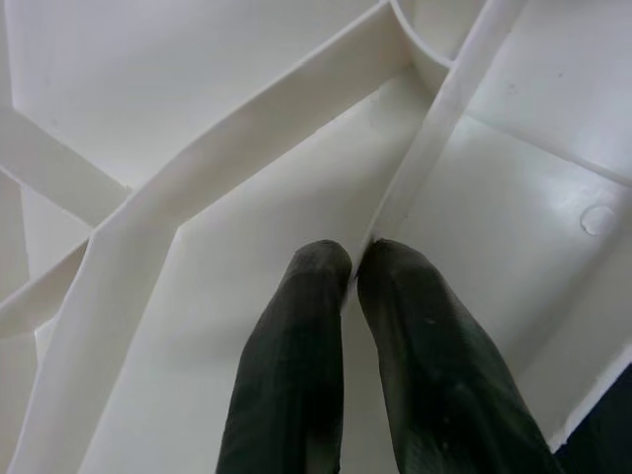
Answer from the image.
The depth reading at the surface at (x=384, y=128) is 12 centimetres.
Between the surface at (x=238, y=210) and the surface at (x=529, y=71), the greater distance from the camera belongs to the surface at (x=238, y=210).
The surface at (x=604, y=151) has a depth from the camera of 10 centimetres.
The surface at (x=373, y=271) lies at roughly 8 centimetres from the camera.
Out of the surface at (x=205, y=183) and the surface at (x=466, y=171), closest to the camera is the surface at (x=466, y=171).
